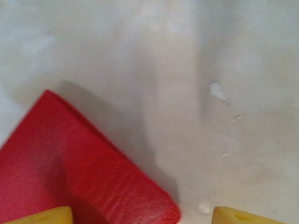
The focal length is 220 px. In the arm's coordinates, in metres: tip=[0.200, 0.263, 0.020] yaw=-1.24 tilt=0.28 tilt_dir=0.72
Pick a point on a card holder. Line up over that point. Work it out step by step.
Card holder: pixel (65, 183)
Spot straight below the gripper: (145, 209)
Gap right in the image ~ -0.036 m
Gap up in the image ~ 0.012 m
Image right, in the arm's axes = (cos(yaw), sin(yaw)) = (cos(-1.24), sin(-1.24)) = (0.325, -0.946)
Image up, in the arm's axes = (-sin(yaw), cos(yaw)) = (0.946, 0.325)
Move = gap right * image right + gap up * image up = -0.036 * (0.325, -0.946) + 0.012 * (0.946, 0.325) = (0.000, 0.038) m
New position = tip + move = (0.200, 0.263) + (0.000, 0.038) = (0.200, 0.301) m
Distance to move = sqrt(0.000**2 + 0.038**2) = 0.038 m
Lined up before moving (within 0.02 m)? 0.038 >= 0.02, so no
